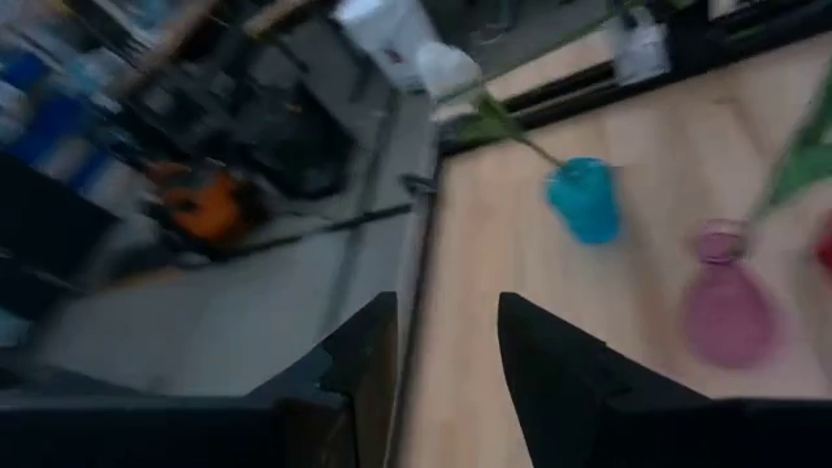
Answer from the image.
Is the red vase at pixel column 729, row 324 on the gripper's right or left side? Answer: Right.
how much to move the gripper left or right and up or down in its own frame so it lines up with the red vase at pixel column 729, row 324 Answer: Right 23.2 centimeters / down 11.9 centimeters.
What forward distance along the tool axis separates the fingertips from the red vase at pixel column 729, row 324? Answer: Approx. 18.7 centimeters.
